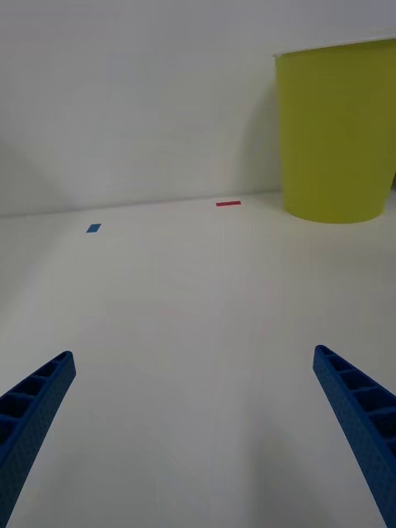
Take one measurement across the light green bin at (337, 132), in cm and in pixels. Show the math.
Actual size ~ 22.9 cm
Edge pixels: (335, 46), (335, 223)
Size in pixels = 223 - 46 = 177 px
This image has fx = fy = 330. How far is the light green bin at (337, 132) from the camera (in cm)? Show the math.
Distance from the camera = focal length * actual size / size in pixels = 330 * 22.9 / 177 = 42.7 cm
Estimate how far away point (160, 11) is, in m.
0.488
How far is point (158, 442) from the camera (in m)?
0.214
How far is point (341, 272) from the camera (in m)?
0.373
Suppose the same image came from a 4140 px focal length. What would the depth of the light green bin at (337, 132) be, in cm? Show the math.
Distance from the camera = focal length * actual size / size in pixels = 4140 * 22.9 / 177 = 535.6 cm
